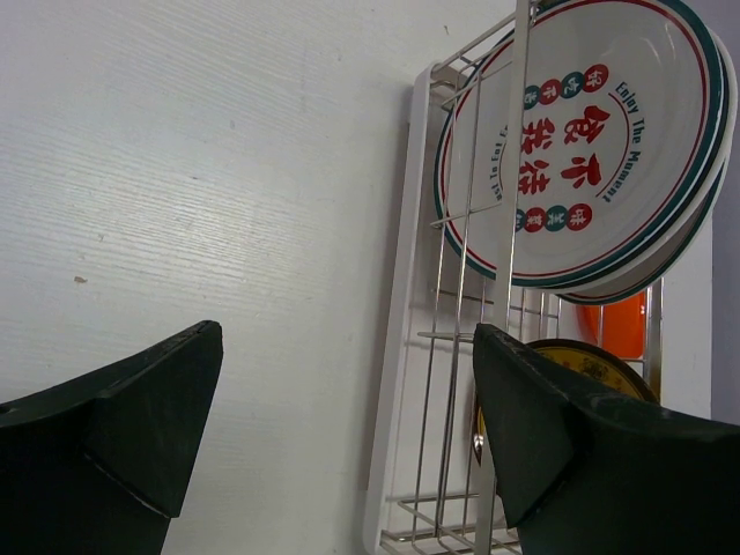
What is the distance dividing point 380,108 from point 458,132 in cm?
8.4

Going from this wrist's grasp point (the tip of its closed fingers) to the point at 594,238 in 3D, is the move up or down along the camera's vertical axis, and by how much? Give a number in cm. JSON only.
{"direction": "up", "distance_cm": 4.4}

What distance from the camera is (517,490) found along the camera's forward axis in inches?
4.15

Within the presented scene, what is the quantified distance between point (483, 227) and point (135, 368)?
0.28 meters

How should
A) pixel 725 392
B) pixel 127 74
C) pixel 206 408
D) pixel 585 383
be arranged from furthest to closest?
pixel 725 392
pixel 127 74
pixel 206 408
pixel 585 383

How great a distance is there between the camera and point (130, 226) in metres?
0.30

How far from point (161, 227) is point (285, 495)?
8.46 inches

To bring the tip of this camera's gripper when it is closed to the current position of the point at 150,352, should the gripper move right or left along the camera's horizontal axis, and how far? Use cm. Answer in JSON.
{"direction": "left", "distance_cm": 4.7}

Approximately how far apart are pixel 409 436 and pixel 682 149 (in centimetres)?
28.8

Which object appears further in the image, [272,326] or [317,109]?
[317,109]

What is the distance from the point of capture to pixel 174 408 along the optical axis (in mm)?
114

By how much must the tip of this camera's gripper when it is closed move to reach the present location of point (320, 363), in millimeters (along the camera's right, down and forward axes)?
(-27, 48, 212)

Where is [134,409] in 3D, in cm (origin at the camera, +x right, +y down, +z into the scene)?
(-4.7, 2.7, 9.4)

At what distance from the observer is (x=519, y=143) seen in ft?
0.93

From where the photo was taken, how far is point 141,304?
29.8 cm

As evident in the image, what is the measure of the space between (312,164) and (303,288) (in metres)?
0.10

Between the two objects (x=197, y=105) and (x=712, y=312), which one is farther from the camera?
(x=712, y=312)

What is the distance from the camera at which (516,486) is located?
0.11 meters

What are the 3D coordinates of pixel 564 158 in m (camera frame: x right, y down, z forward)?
(0.141, -0.085, 0.312)

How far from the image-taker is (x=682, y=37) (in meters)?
0.25

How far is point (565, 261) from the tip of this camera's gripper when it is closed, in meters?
0.20

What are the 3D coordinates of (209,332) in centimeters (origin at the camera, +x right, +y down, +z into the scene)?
(-4.7, 1.5, 14.0)

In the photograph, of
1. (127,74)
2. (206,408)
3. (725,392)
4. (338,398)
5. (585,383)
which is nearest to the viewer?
(585,383)

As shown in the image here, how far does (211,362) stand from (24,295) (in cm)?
19.8

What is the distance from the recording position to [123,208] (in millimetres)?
296

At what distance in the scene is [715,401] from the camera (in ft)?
2.31

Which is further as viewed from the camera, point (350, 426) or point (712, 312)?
point (712, 312)
